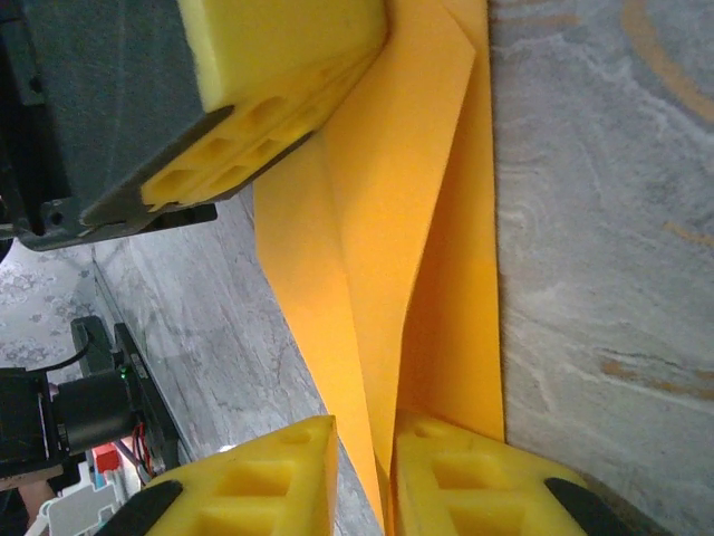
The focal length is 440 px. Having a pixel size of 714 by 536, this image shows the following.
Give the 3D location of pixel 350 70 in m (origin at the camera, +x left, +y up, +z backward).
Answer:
(0.002, 0.040, -0.088)

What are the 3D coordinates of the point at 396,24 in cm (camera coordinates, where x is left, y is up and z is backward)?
(-0.7, 4.8, -8.5)

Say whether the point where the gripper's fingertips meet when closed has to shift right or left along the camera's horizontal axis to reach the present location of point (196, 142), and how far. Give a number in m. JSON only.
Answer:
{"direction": "left", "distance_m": 0.030}

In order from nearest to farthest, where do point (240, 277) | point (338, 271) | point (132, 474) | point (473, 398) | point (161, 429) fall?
point (473, 398) → point (338, 271) → point (240, 277) → point (161, 429) → point (132, 474)

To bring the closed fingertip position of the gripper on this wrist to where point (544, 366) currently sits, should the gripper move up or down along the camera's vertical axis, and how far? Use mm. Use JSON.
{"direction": "up", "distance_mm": 19}

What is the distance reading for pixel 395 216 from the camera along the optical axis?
9.2 centimetres

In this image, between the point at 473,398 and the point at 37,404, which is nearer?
the point at 473,398

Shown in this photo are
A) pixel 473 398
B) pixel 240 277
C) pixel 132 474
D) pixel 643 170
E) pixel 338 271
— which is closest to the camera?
pixel 643 170

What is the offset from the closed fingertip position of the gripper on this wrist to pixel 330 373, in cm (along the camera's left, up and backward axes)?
(0.9, 0.5, -3.3)

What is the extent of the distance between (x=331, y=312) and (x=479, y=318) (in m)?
0.05

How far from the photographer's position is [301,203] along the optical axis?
12.8 centimetres

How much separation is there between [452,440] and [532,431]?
0.049 feet

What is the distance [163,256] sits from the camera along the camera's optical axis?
0.28 metres

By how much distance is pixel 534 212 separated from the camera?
0.234 feet

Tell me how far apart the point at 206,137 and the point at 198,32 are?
0.68 inches

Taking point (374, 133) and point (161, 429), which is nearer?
point (374, 133)

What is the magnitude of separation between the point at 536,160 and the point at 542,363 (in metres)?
0.03

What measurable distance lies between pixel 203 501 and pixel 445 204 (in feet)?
0.20

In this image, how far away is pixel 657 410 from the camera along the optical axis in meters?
0.06

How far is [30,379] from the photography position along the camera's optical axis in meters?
0.35

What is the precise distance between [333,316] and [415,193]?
4.9cm

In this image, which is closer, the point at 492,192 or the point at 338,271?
the point at 492,192

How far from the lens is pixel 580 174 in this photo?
0.07 meters

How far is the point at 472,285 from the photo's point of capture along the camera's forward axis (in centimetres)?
8.1

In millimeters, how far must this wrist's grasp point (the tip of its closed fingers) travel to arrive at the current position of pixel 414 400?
13

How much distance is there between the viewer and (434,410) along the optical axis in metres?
0.09

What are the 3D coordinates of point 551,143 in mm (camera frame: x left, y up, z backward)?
(-30, 19, -67)
